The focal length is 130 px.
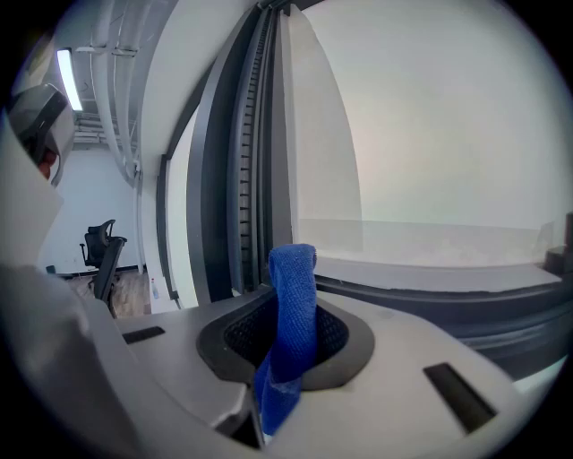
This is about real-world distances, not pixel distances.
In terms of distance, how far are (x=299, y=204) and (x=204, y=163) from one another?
0.130m

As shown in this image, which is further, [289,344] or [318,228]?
[318,228]

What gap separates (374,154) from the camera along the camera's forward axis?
125mm

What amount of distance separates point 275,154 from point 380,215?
0.459 feet

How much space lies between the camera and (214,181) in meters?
0.139

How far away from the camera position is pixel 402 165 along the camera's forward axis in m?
0.109

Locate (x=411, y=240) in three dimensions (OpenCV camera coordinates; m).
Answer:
(0.126, 0.015, 0.110)

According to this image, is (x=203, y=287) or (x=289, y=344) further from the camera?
(x=203, y=287)

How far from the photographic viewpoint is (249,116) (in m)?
0.135

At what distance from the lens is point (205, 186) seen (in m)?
0.133

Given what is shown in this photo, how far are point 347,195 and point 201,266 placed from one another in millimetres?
192

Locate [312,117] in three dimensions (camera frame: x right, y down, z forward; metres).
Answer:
(0.035, -0.156, 0.163)

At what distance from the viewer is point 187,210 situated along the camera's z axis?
0.165m

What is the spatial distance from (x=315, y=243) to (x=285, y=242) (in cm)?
4.0

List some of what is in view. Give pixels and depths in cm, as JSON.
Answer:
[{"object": "blue cloth", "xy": [295, 288], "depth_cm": 7.6}]

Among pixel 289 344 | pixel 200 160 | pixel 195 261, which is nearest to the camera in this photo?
pixel 289 344

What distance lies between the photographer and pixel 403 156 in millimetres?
107

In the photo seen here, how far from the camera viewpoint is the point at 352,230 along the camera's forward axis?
0.483 ft
